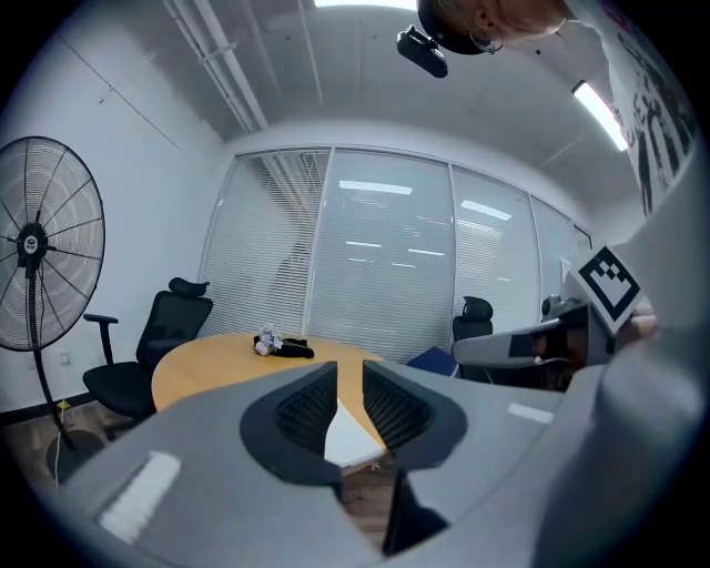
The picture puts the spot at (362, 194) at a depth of 4.3 feet.
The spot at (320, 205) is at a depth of 4.2 feet.
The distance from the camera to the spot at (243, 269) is 4.1 feet.
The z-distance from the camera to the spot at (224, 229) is 4.3 feet.
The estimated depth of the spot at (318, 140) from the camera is 4.5 feet.
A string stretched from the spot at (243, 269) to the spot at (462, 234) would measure 6.1 feet.
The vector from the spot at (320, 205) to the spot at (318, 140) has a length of 2.6 feet.
